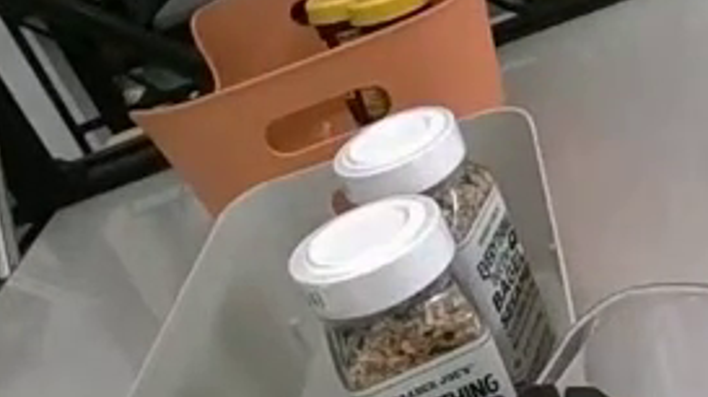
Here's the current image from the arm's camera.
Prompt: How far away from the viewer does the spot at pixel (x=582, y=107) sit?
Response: 50.5 centimetres

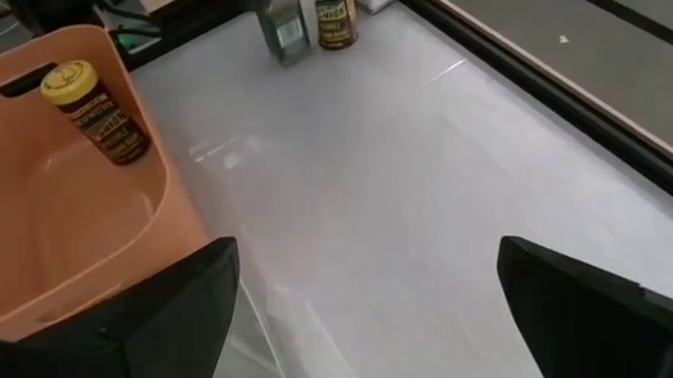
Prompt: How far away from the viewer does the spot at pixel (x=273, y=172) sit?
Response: 42.7 centimetres

